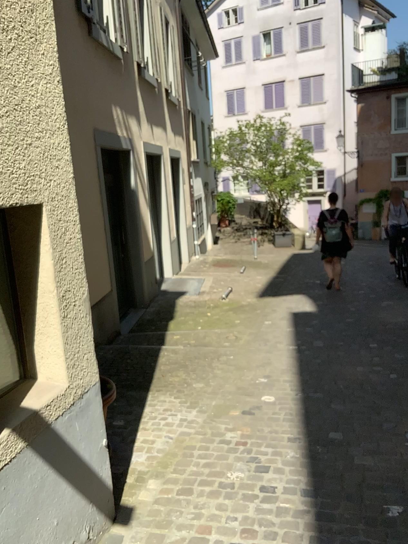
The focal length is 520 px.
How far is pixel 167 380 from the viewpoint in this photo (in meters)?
4.52

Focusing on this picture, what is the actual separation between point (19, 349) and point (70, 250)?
465 mm

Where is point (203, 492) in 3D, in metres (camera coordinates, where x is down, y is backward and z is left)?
(1.14, -2.68, 0.00)

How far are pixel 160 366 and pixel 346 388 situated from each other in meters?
1.78

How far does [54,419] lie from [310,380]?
2760mm

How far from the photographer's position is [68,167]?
6.99ft

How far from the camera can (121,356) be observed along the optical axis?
4.94 meters

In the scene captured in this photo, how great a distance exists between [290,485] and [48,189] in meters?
1.92

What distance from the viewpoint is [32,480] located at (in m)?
1.87

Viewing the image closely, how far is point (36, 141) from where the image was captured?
6.39ft

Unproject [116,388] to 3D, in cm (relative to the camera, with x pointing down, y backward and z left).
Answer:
(92, -412, 69)

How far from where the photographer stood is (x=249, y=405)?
3.87m

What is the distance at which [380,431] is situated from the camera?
10.8ft

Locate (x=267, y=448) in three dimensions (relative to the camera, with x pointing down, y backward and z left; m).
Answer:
(1.08, -3.14, -0.38)

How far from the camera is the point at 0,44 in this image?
176cm

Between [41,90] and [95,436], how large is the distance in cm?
148

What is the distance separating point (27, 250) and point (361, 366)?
135 inches

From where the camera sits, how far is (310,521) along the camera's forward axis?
94.1 inches
